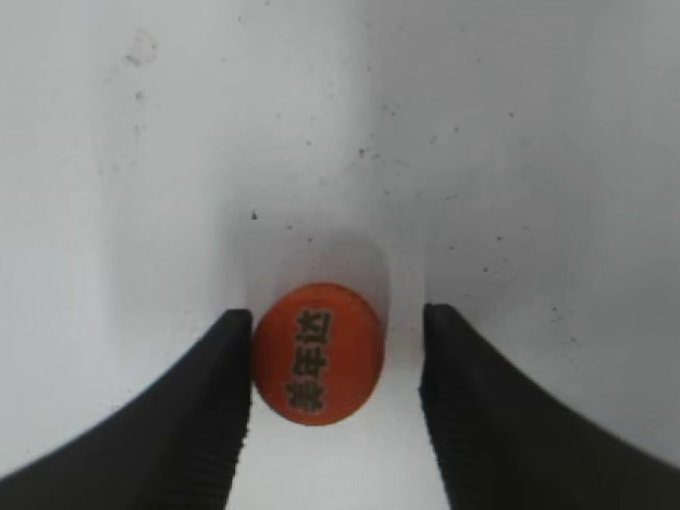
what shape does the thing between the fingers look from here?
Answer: it looks round, like a circle.
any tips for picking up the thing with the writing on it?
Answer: grip it gently by its sides
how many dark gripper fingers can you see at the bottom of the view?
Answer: there are two gripper fingers in view.
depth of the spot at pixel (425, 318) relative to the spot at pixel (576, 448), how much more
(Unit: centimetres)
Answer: 4.9 centimetres
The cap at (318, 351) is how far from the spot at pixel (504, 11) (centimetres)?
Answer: 8.0 centimetres
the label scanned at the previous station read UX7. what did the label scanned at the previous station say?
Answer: it said UX7.
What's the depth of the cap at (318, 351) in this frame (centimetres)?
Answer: 11.0 centimetres
